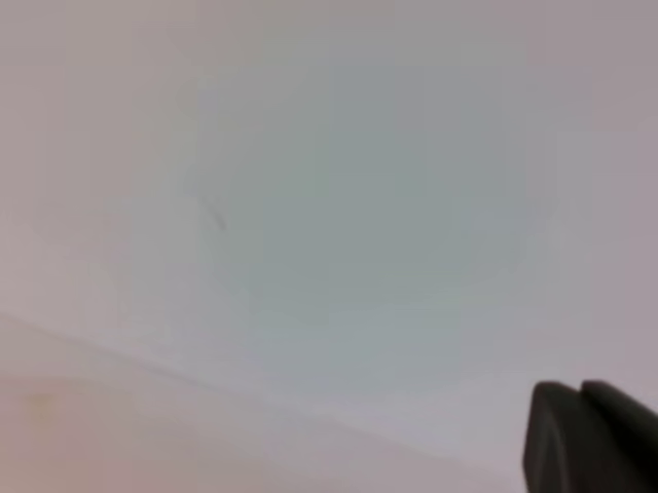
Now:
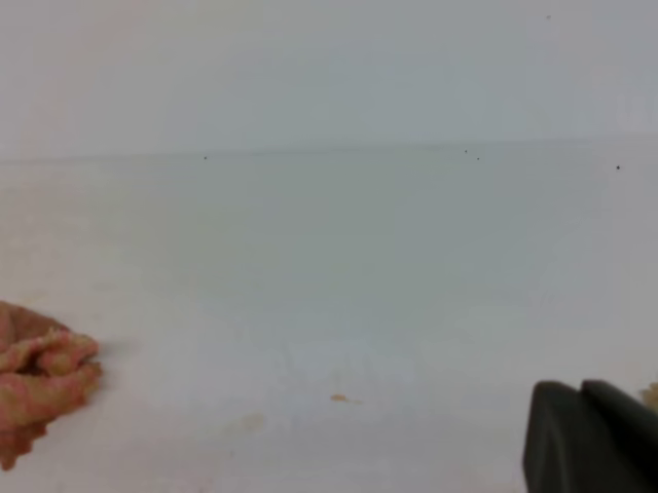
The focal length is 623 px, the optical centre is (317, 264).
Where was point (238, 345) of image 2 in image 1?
out of view
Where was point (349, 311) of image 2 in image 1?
out of view
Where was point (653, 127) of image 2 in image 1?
out of view
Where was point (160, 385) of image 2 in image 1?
out of view
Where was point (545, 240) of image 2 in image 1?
out of view
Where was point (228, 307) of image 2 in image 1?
out of view
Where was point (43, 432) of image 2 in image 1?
out of view
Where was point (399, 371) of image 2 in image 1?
out of view
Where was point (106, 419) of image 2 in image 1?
out of view
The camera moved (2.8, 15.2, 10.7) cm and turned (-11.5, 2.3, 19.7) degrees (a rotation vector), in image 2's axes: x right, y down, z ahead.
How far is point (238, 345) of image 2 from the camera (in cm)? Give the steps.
In image 1: out of view, so can't triangulate
Depth ~ 38.0 cm
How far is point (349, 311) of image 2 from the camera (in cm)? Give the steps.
In image 1: out of view, so can't triangulate
Depth ~ 40.7 cm
